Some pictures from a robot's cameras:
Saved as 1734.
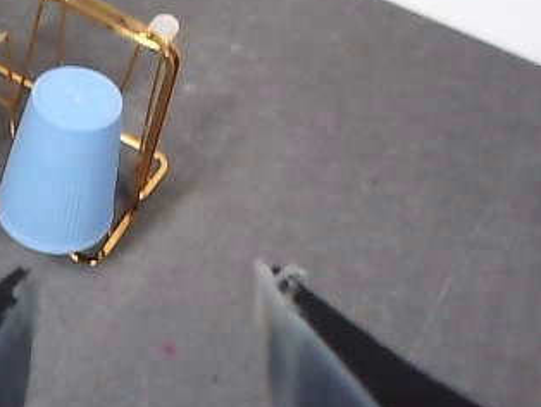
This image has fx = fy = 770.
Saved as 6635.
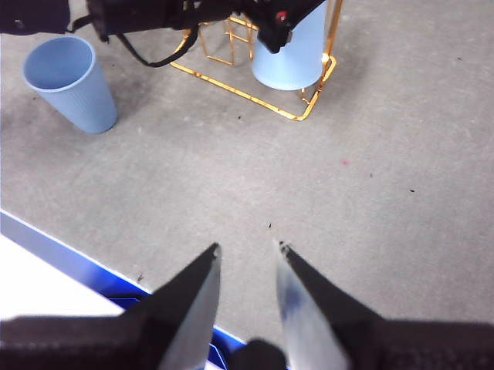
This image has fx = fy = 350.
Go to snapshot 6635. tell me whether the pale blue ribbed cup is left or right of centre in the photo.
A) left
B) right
A
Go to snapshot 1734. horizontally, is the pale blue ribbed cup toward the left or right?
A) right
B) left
B
